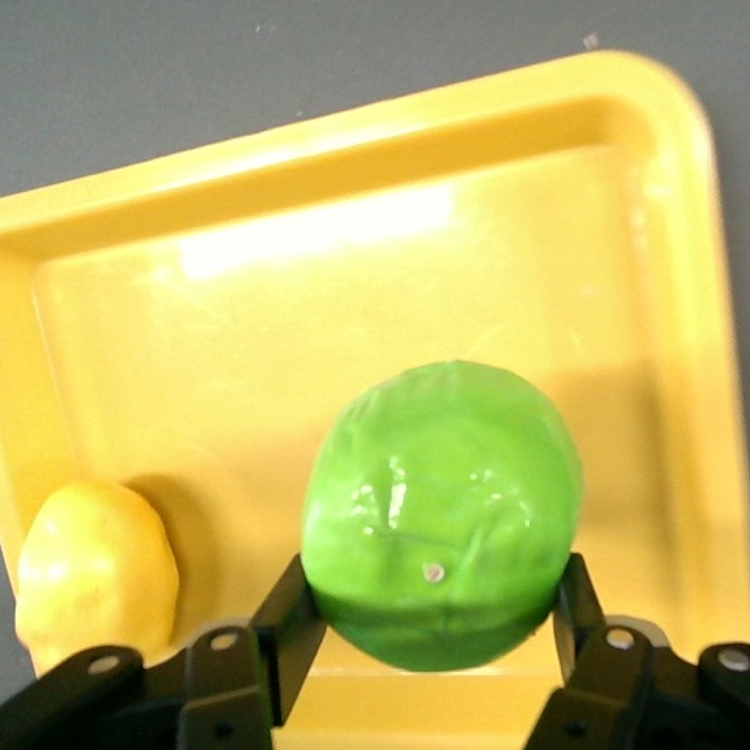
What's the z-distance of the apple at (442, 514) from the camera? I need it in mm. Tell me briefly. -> The apple at (442, 514) has a depth from the camera of 122 millimetres.
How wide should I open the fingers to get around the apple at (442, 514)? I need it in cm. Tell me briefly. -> A gripper closing on the apple at (442, 514) needs an opening of about 6.0 centimetres.
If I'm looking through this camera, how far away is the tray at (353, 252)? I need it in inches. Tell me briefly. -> Along the camera's viewing axis, the tray at (353, 252) is 10.0 inches out.
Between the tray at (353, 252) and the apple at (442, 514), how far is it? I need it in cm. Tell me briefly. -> From the apple at (442, 514) to the tray at (353, 252) it is 16.0 centimetres.
